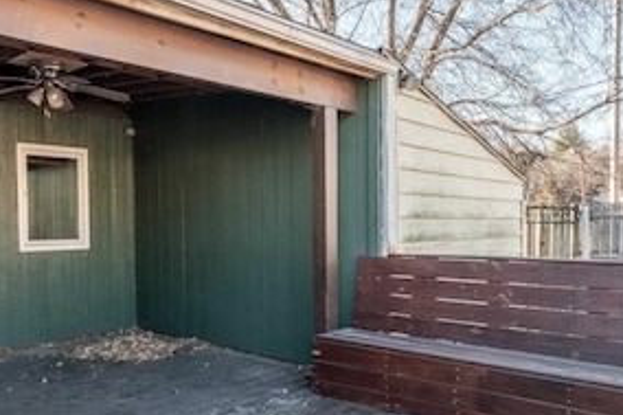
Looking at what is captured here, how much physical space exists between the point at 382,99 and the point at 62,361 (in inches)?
138

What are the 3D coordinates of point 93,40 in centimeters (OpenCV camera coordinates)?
(-111, -84, 296)

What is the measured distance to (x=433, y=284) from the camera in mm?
4375

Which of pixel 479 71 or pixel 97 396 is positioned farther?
pixel 479 71

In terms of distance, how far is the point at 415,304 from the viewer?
443cm

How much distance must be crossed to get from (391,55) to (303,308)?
85.3 inches

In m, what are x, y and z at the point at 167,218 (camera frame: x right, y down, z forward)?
(-1.51, 0.12, 6.10)

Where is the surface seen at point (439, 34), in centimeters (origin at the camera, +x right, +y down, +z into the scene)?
(199, -279, 1035)

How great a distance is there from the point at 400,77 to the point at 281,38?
139 cm

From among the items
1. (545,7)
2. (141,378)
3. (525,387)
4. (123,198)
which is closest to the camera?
(525,387)

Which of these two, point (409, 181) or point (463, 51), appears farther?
point (463, 51)

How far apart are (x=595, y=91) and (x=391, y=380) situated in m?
7.62

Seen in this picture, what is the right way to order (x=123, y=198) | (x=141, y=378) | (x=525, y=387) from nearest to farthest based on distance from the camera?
(x=525, y=387) → (x=141, y=378) → (x=123, y=198)

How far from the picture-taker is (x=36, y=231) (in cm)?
546

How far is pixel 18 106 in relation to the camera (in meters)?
5.27

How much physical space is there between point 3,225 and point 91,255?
1.02 m

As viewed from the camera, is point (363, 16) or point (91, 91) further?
point (363, 16)

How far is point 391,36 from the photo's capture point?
1072 centimetres

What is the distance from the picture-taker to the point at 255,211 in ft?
18.1

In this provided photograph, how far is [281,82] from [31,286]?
10.3 feet

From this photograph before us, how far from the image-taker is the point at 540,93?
33.0 ft

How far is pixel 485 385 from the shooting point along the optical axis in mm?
3612

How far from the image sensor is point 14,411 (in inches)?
146
